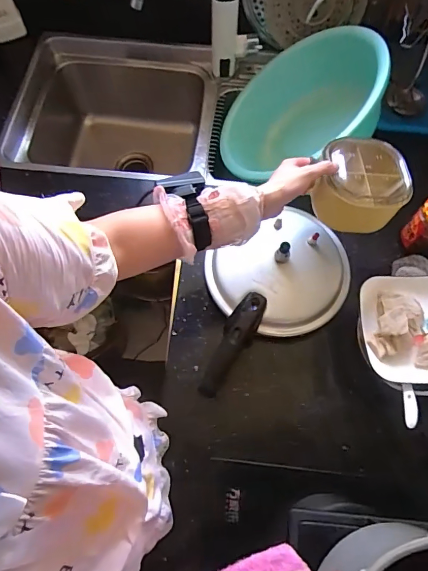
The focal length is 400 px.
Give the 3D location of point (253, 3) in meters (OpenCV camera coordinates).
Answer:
(0.090, -0.639, 0.882)

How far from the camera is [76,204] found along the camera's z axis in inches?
15.86

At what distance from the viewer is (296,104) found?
927 mm

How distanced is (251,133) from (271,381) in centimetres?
64.4

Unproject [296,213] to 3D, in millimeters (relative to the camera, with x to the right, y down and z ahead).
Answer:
(157, -138, 751)

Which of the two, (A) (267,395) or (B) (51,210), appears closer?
(B) (51,210)

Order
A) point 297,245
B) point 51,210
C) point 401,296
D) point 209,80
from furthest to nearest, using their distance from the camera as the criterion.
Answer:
point 209,80
point 297,245
point 401,296
point 51,210

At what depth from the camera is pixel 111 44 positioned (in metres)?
0.955

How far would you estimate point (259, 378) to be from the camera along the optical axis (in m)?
0.689

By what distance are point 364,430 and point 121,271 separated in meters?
0.479

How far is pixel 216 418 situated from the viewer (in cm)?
66.2

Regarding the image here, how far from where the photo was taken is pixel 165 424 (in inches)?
25.83

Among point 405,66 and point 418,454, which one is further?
point 405,66

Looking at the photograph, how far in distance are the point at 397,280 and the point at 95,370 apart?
1.624 ft

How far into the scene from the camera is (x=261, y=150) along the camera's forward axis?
39.74 inches

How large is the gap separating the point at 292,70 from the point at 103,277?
0.738 meters

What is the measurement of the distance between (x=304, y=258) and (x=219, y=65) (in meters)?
0.553

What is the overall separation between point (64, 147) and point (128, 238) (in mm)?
888

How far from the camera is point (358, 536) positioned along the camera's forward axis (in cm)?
51.2

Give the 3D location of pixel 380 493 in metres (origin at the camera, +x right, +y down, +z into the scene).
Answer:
(0.263, 0.329, 0.633)

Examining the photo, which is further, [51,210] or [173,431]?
[173,431]

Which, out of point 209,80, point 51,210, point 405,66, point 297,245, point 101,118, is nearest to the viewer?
point 51,210

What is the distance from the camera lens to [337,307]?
0.702 meters
